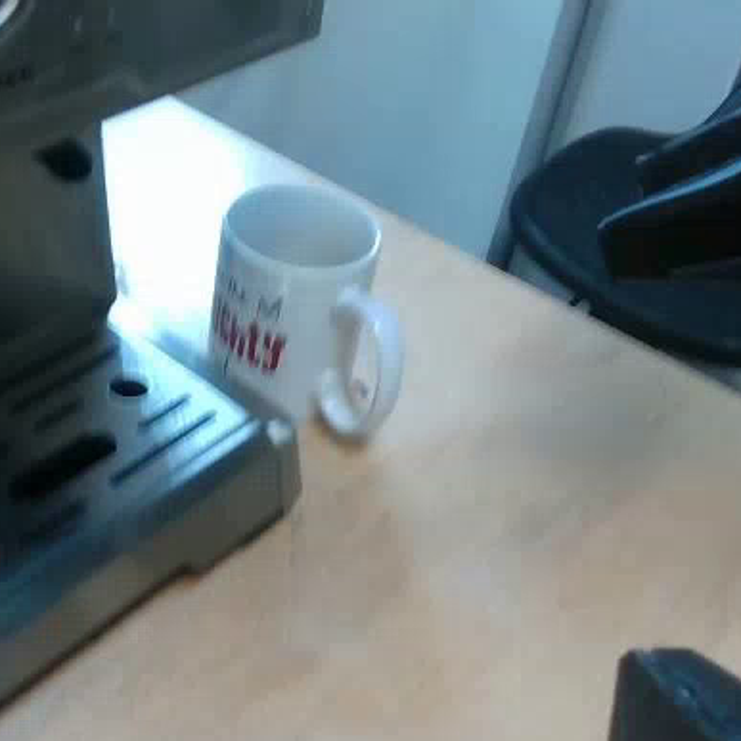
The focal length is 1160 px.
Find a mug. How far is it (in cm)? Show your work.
Pixel: (297, 307)
Edges: (297, 419), (326, 189)
Size in the image = sqrt((326 - 297)^2 + (419 - 189)^2) = 232 px
Real size ≈ 12.0 cm
Depth = focal length * real size / size in the image = 1160 * 12.0 / 232 = 60.0 cm
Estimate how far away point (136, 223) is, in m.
0.74
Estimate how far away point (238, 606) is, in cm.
51.8
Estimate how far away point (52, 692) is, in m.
0.47
